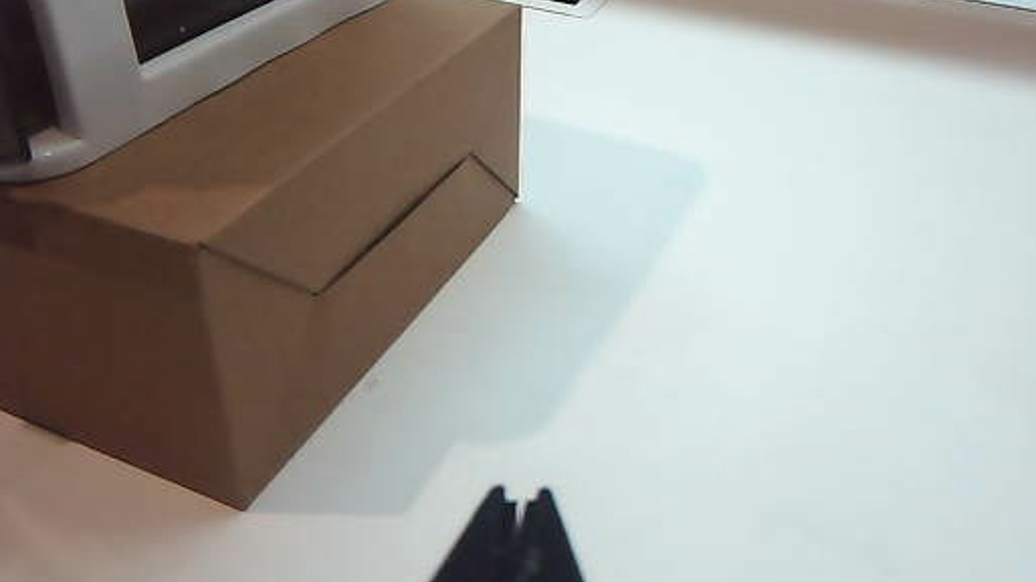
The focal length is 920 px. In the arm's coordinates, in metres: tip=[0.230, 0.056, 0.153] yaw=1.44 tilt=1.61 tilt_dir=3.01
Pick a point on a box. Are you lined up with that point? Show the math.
Box: at (174, 304)
Spot straight below the gripper: below the image
Error right in the image ≈ -0.091 m
Error up in the image ≈ 0.110 m
Image right, in the arm's axes = (cos(yaw), sin(yaw)) = (cos(1.44), sin(1.44)) = (0.130, 0.991)
Image up, in the arm's axes = (-sin(yaw), cos(yaw)) = (-0.991, 0.130)
Move = error right × image right + error up × image up = -0.091 × (0.130, 0.991) + 0.110 × (-0.991, 0.130) = (-0.121, -0.076) m
Goal = tip + move = (0.230, 0.056) + (-0.121, -0.076) = (0.109, -0.020) m
Distance to move = √((-0.121)² + (-0.076)²) = 0.143 m
Lined up (within 0.02 m)? 0.143 ≥ 0.02, so no
